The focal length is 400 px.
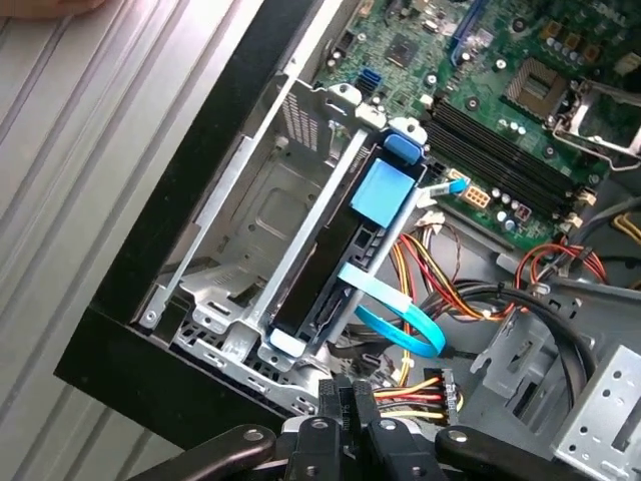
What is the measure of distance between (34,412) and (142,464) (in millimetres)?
105

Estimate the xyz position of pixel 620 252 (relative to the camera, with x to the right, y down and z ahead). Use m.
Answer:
(0.256, 0.005, 0.335)

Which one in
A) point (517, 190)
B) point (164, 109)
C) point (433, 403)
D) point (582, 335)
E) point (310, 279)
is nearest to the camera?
point (433, 403)

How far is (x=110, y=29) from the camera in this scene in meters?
0.335

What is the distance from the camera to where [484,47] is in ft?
1.051

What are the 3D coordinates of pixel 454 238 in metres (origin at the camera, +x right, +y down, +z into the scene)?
(0.114, -0.006, 0.337)

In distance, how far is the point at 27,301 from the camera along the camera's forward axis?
34.1 centimetres

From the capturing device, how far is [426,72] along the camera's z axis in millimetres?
320

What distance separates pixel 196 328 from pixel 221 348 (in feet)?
0.049

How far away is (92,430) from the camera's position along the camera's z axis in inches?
13.58

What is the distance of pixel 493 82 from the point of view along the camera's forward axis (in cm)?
32.1

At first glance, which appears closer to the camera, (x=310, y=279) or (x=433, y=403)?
(x=433, y=403)

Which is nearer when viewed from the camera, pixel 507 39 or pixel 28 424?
pixel 507 39

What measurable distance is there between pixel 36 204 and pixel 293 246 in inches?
11.07

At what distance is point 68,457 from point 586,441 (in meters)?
0.394

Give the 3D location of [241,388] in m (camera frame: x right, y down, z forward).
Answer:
(-0.034, 0.062, 0.172)

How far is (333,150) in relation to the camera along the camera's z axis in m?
0.287

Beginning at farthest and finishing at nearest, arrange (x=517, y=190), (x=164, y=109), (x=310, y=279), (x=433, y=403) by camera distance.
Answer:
(x=164, y=109) > (x=517, y=190) > (x=310, y=279) > (x=433, y=403)

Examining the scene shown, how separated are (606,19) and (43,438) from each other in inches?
23.34

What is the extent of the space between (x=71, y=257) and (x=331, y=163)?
0.238 m

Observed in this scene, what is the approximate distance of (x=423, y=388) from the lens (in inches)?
6.50

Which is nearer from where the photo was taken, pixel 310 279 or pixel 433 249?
pixel 310 279

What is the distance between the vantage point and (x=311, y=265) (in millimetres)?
188
